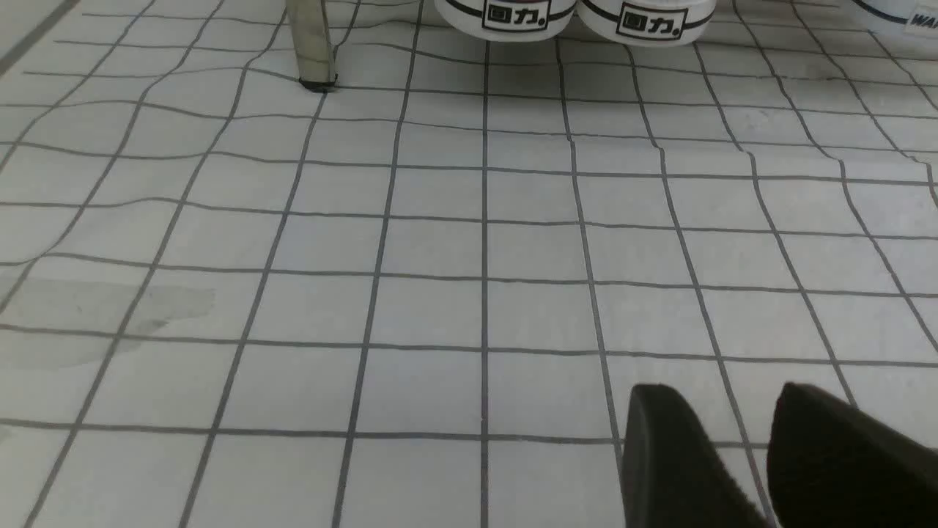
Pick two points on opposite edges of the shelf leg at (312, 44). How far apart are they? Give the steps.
Real size ~ 2.2 cm
Endpoints: (294, 48), (330, 42)
Size in the image = sqrt((330 - 294)**2 + (48 - 42)**2) = 36 px
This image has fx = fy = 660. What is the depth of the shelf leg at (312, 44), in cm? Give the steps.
Distance from the camera = focal length * real size / size in the image = 660 * 2.2 / 36 = 40.3 cm
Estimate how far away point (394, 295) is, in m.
0.306
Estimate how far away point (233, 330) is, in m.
0.288
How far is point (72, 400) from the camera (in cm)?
26.0
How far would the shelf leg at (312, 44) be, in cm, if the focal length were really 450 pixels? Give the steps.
Distance from the camera = focal length * real size / size in the image = 450 * 2.2 / 36 = 27.5 cm
